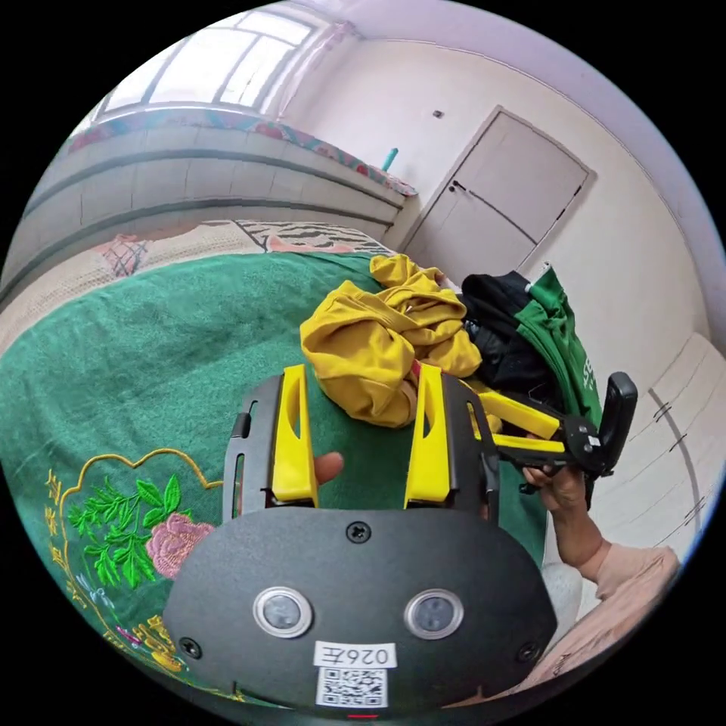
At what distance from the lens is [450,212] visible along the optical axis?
162.8cm

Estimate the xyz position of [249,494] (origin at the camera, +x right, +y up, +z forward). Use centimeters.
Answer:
(-4.1, -4.4, 6.1)

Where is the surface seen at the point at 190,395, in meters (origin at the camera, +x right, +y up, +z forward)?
(-0.157, -0.022, 0.153)

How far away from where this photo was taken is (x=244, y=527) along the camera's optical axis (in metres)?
0.045

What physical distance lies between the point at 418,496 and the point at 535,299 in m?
0.483

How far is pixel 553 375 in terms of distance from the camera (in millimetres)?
267

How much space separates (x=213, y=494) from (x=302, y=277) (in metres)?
0.322

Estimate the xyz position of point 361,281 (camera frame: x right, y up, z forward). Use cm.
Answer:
(-0.8, 18.4, 42.2)

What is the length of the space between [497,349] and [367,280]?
296mm

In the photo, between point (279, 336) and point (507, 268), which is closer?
point (279, 336)

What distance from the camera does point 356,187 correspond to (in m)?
1.201

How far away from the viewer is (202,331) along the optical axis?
18.8cm

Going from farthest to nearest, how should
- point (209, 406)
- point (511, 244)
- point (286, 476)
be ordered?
point (511, 244) > point (209, 406) > point (286, 476)

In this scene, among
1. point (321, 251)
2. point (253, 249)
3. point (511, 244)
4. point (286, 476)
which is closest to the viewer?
point (286, 476)

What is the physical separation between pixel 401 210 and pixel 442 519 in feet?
8.091

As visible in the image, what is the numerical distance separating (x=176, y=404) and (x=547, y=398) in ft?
1.628

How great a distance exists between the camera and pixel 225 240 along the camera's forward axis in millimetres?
323

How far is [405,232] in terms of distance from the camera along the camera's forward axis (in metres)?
1.917

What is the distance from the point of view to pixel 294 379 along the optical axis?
10.7cm

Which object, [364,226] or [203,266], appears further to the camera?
[364,226]

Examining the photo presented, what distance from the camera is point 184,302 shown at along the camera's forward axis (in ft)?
0.617

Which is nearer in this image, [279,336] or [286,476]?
[286,476]

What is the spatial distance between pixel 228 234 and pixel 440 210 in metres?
2.090
